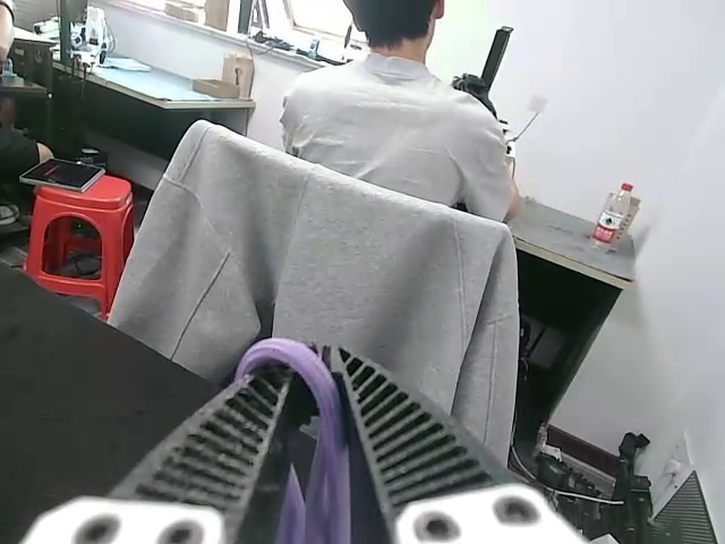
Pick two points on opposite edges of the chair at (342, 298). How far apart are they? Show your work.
Real size ≈ 53.5 cm
Edge pixels: (140, 228), (516, 358)
Apparent size = √((516 − 140)² + (358 − 228)²) = 398 px
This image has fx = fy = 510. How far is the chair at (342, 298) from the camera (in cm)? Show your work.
Distance = focal length × real size ÷ apparent size = 510 × 53.5 ÷ 398 = 68.6 cm
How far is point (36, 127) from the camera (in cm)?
173.2
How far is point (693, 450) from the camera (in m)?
1.236
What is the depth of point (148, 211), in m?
0.711
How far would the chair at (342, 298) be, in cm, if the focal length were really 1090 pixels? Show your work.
Distance = focal length × real size ÷ apparent size = 1090 × 53.5 ÷ 398 = 146.5 cm
